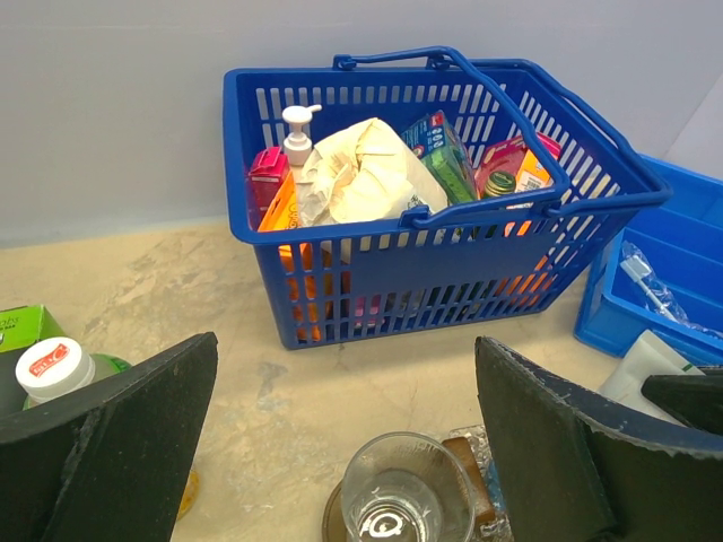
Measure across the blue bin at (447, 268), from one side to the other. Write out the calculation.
Physical size ≈ 32.9 cm
Opposite edges: (428, 48), (465, 322)
Size in pixels = sqrt((465 - 428)^2 + (322 - 48)^2) = 276 px
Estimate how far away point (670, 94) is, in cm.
73.3
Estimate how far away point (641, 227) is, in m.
0.65
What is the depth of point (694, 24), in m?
0.65
